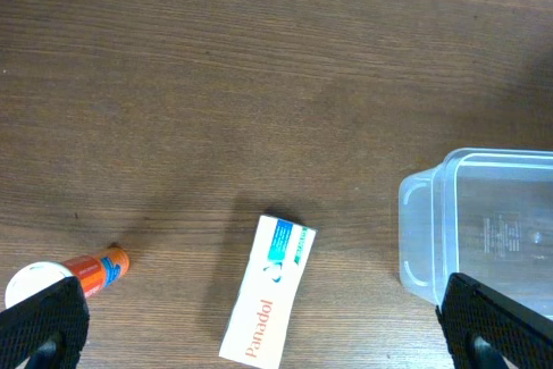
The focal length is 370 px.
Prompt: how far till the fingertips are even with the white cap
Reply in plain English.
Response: I'd say 3.0 inches.

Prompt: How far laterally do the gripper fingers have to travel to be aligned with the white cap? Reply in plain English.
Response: It comes to 4.6 inches to the left.

